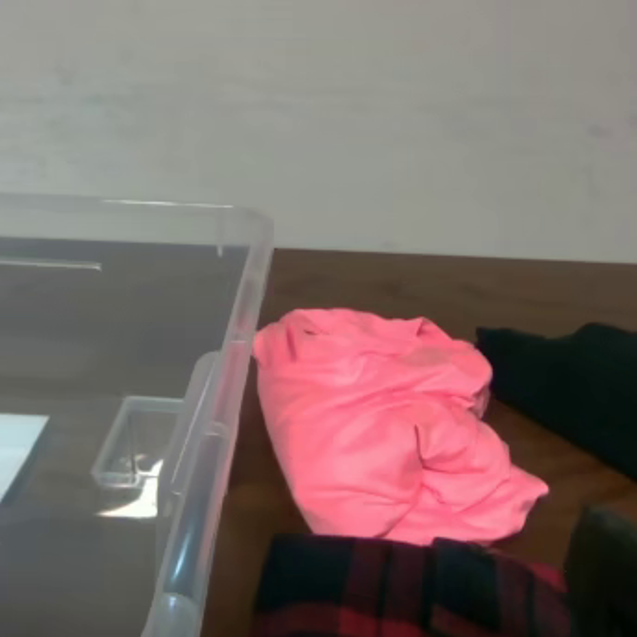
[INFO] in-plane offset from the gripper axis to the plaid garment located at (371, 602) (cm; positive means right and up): (3.6, -10.5)
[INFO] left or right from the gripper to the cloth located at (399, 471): right
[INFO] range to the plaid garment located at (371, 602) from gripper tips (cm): 13.8
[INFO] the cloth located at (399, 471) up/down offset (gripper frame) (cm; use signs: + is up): -11.1
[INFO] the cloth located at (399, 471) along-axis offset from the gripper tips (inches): 6.5
